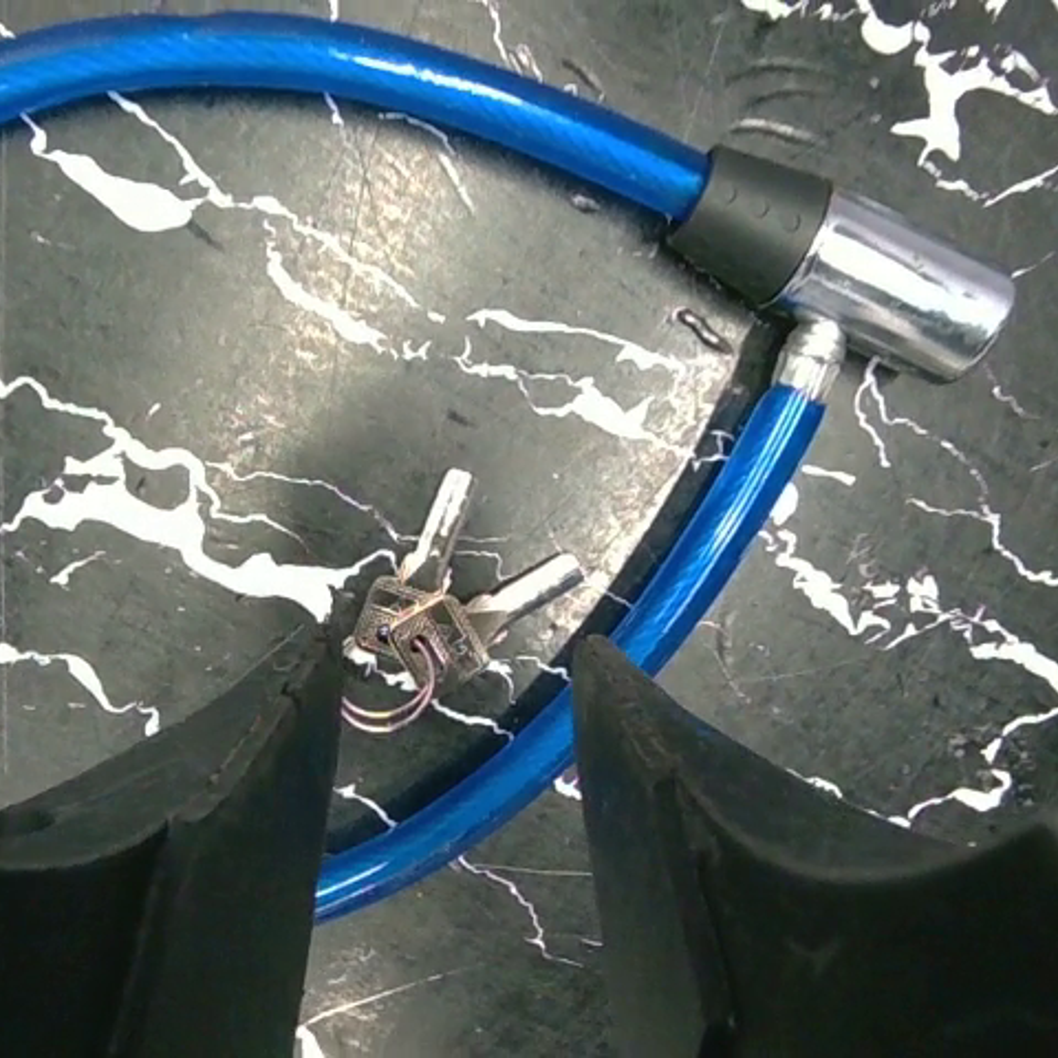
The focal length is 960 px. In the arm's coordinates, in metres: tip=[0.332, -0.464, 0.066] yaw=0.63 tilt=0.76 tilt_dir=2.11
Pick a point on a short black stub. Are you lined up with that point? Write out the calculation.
Short black stub: at (741, 241)
Spot straight below the gripper: (436, 600)
Gap right in the image ≈ 0.053 m
Gap up in the image ≈ 0.068 m
Image right, in the arm's axes = (cos(yaw), sin(yaw)) = (cos(0.63), sin(0.63)) = (0.808, 0.589)
Image up, in the arm's axes = (-sin(yaw), cos(yaw)) = (-0.589, 0.808)
Move = gap right × image right + gap up × image up = 0.053 × (0.808, 0.589) + 0.068 × (-0.589, 0.808) = (0.003, 0.086) m
New position = tip + move = (0.332, -0.464) + (0.003, 0.086) = (0.335, -0.378) m
Length of the move = √(0.003² + 0.086²) = 0.086 m
Lined up (within 0.02 m)? 0.086 ≥ 0.02, so no
